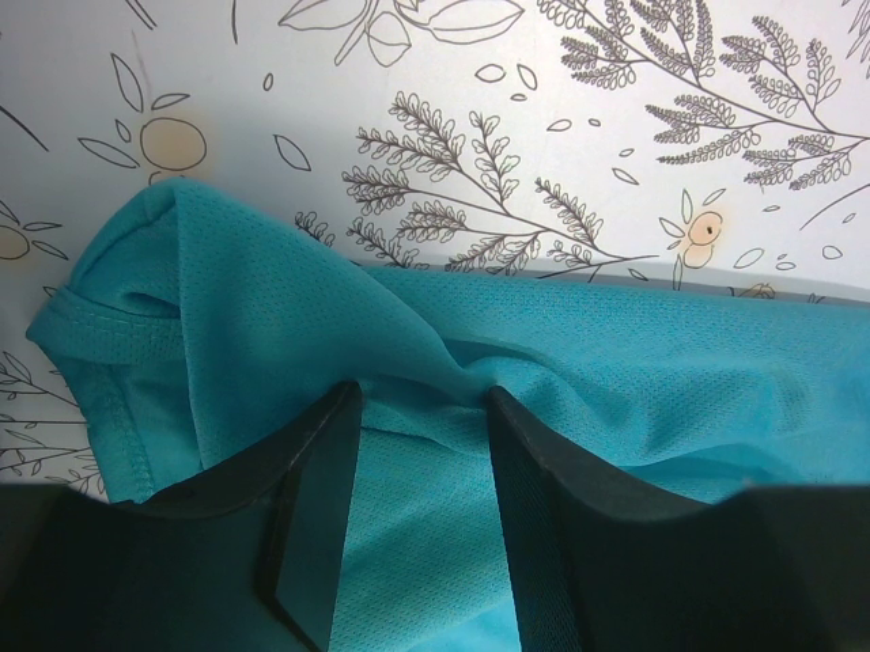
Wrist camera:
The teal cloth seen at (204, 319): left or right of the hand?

left

